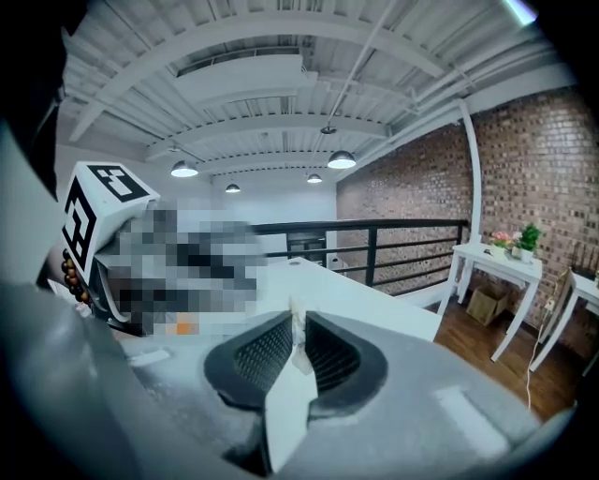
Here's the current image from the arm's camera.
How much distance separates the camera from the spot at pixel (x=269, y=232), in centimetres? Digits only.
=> 101.6
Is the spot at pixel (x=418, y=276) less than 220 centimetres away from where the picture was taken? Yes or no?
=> Yes.
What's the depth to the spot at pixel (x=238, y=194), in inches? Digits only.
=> 213.4
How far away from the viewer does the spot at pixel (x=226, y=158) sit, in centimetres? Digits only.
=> 376.5
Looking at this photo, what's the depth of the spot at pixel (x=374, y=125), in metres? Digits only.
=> 2.244
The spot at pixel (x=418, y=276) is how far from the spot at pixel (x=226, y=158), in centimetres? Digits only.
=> 529.5
